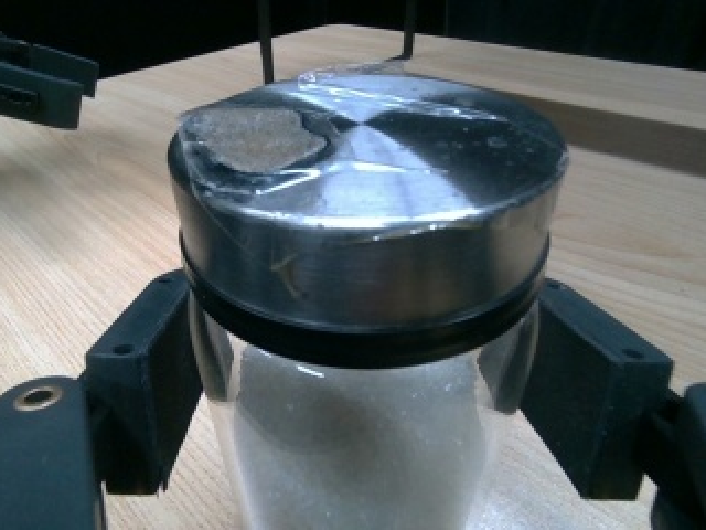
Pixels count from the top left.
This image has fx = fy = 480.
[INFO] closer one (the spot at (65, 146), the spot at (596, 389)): The spot at (596, 389).
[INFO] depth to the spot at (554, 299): 0.09 m.
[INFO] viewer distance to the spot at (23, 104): 0.29 m.
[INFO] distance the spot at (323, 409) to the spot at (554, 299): 0.05 m.
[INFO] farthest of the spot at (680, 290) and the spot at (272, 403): The spot at (680, 290).
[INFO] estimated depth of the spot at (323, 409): 0.06 m.
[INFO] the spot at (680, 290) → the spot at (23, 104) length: 0.39 m.
